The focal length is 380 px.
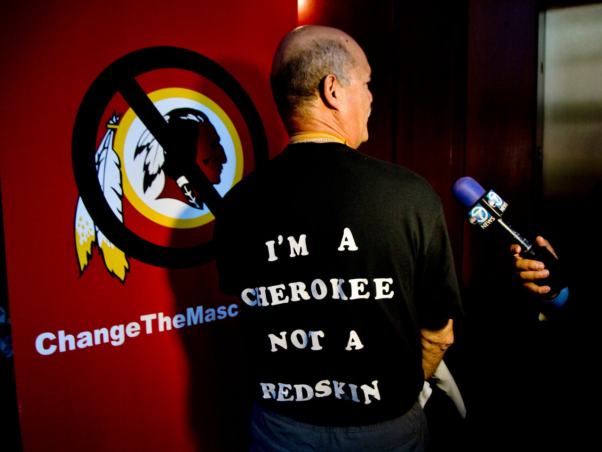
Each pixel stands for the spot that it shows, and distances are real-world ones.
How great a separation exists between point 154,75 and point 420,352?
1255 mm

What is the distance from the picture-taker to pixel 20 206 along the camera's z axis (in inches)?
44.6

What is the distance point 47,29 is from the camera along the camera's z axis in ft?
3.79

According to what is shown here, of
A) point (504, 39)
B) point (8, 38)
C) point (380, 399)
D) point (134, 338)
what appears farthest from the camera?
point (504, 39)

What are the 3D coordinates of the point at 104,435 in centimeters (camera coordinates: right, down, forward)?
(-67, 72, 128)

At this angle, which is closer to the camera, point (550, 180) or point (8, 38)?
point (8, 38)

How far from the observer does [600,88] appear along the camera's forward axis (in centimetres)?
171

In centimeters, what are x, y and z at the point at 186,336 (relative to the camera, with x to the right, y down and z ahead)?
(-44, 43, 145)

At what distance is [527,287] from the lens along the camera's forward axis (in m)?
1.15

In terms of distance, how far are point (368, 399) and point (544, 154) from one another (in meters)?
1.63

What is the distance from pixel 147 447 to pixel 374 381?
97cm

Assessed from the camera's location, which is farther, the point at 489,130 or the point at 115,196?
the point at 489,130

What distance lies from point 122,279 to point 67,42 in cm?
78

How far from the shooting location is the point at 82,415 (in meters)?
1.24

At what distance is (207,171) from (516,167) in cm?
150

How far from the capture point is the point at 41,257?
116 centimetres

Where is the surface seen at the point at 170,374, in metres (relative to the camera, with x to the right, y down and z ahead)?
(-0.49, 0.56, 1.41)

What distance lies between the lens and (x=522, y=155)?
1871mm

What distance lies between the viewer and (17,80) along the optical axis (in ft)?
3.67

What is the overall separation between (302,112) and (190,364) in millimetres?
1044

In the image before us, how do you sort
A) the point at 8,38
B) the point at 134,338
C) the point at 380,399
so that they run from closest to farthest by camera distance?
the point at 380,399 → the point at 8,38 → the point at 134,338

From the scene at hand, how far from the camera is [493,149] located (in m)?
1.88
